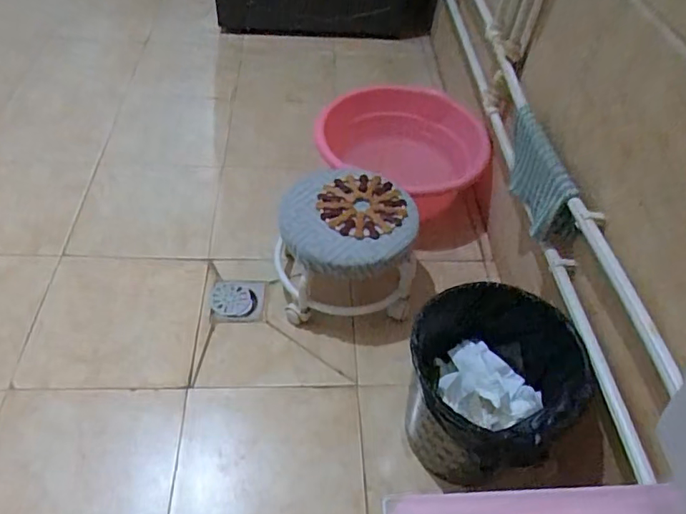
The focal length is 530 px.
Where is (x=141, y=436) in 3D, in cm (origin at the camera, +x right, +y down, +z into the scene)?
(-32.8, 29.2, 86.2)

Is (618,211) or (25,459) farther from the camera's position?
(25,459)

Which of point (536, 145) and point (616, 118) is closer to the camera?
point (616, 118)

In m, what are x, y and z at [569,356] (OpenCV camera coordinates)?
(0.328, 0.144, 0.762)

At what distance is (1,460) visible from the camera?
820 millimetres

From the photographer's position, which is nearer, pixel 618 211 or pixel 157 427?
pixel 618 211

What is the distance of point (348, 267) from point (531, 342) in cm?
31.0

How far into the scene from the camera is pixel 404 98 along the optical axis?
1.253 metres

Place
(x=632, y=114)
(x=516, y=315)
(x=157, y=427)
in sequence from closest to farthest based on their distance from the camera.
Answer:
(x=632, y=114) < (x=516, y=315) < (x=157, y=427)

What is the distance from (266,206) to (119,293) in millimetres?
393

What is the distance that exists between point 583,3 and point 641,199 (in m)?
0.321

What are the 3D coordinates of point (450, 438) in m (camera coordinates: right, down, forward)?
(0.145, 0.246, 0.714)

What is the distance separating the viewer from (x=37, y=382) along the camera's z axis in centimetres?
90.3

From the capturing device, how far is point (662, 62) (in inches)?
23.21

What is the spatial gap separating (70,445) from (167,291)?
33.0cm

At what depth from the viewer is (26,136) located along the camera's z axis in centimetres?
136.3

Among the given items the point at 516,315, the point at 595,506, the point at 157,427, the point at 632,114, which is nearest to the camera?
the point at 595,506

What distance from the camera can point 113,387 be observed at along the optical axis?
2.984 feet

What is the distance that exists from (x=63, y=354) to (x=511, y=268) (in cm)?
90.0

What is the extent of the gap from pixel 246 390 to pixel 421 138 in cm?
76.6

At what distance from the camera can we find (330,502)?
826 mm

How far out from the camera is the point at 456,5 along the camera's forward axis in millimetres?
1428

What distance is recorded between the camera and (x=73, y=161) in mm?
1263
